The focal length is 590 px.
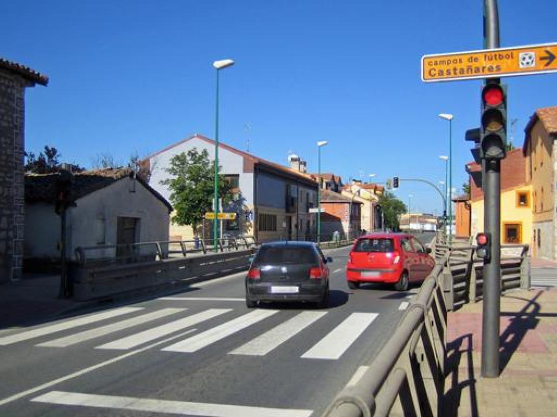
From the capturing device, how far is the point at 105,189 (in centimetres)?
2346

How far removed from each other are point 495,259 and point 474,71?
84.8 inches

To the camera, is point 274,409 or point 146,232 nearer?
point 274,409

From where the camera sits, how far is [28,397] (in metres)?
6.07

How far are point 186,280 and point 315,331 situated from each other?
9.78 metres

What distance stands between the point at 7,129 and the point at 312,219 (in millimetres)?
54609

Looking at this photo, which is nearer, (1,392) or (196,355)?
(1,392)

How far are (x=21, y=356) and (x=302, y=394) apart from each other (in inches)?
170

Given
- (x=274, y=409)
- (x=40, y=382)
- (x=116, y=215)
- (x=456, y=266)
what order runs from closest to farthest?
(x=274, y=409) → (x=40, y=382) → (x=456, y=266) → (x=116, y=215)

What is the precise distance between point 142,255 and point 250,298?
886 cm

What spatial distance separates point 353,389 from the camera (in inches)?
99.5

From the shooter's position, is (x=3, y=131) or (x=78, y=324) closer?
(x=78, y=324)

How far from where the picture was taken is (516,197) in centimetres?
4519

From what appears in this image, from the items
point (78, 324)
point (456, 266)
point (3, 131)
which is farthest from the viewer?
point (3, 131)

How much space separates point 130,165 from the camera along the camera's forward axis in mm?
53308

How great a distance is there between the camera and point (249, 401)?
594 cm

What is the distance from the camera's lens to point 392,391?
295 centimetres

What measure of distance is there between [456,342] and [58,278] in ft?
48.0

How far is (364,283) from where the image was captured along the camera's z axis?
57.5 ft

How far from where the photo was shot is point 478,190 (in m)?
63.1

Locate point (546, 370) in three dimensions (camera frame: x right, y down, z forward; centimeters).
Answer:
(306, 186, 678)

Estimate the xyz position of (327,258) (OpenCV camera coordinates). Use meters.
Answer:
(1.24, 1.28, 15.03)

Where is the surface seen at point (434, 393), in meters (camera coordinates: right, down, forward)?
(1.22, 1.45, 4.60)
